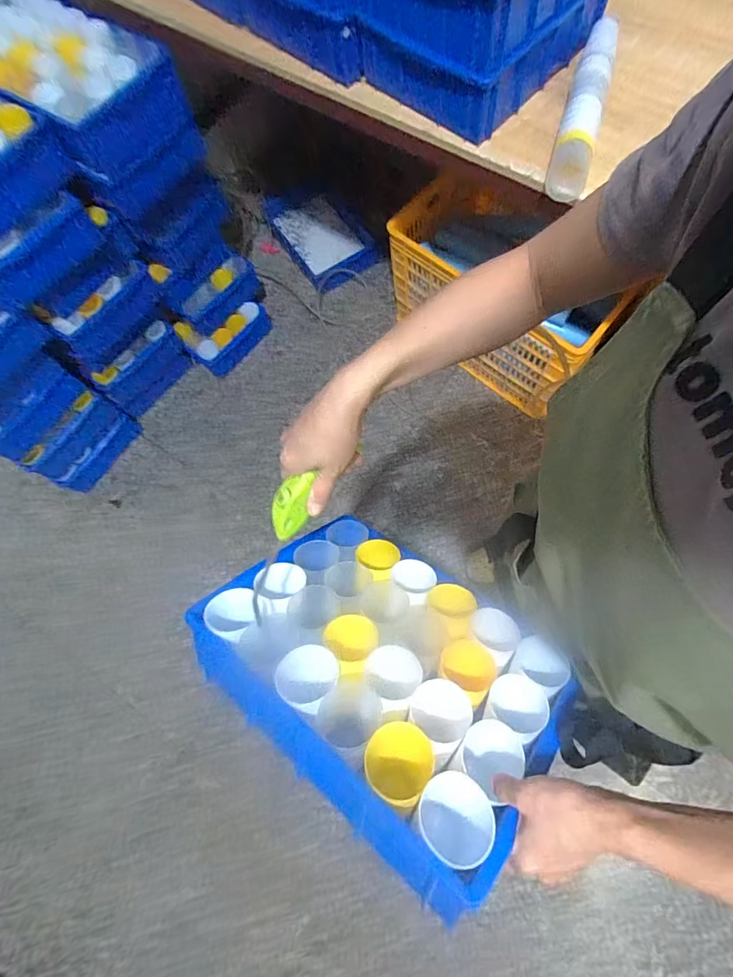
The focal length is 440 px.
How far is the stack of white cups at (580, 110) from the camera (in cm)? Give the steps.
Edge pixels: (607, 16), (560, 203)
Real size ~ 33.8 cm
Size in pixels = sqrt((607 - 560)**2 + (203 - 16)**2) = 193 px
Depth = focal length * real size / size in pixels = 440 * 33.8 / 193 = 77.1 cm
